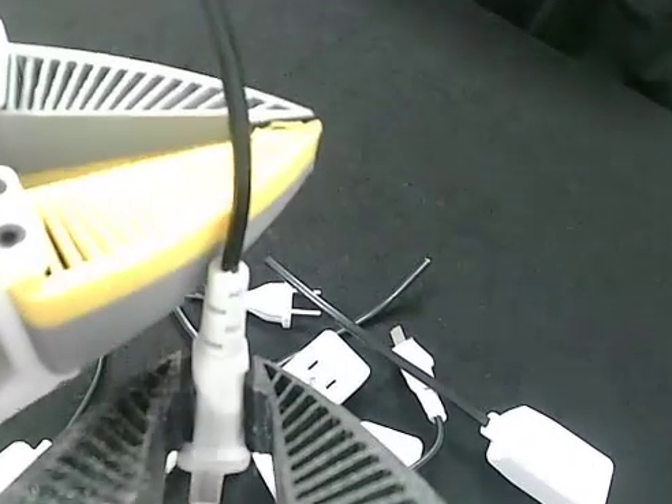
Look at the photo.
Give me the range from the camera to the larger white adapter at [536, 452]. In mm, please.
268 millimeters
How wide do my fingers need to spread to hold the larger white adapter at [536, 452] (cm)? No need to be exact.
3 centimeters
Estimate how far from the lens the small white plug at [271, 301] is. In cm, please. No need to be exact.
32 centimeters
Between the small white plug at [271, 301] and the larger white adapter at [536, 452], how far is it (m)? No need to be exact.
0.14 meters
